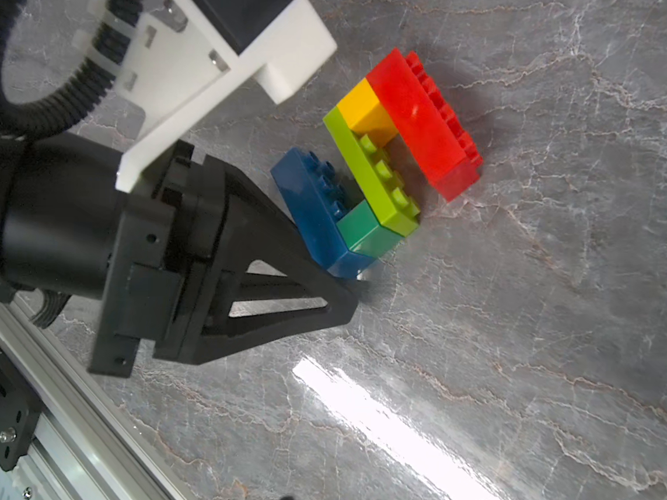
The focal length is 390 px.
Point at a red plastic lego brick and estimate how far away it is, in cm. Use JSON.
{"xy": [440, 143], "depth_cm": 17.5}
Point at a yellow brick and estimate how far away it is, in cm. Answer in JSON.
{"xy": [366, 116], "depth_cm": 18.6}
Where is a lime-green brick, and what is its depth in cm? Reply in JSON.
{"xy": [393, 206], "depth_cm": 18.2}
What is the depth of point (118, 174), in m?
0.137
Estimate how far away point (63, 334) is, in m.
0.342
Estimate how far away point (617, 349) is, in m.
0.171
